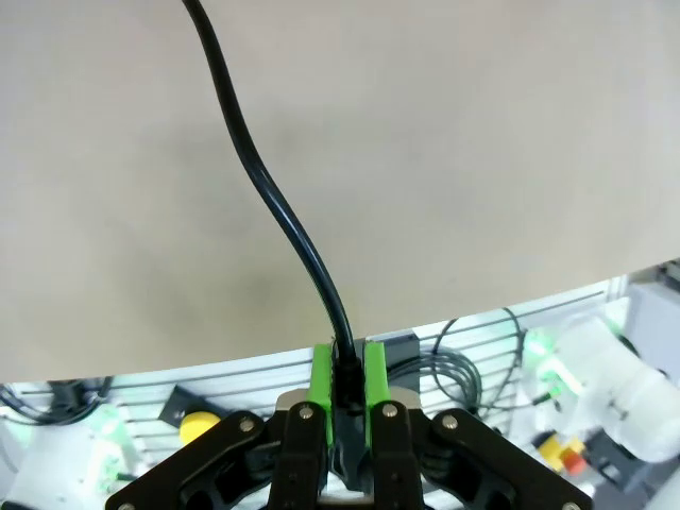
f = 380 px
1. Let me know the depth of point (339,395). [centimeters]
13.5 centimeters
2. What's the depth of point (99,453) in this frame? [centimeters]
41.5 centimeters
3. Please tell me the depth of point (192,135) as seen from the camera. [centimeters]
22.8 centimeters
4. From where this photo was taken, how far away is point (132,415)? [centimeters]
44.3 centimeters
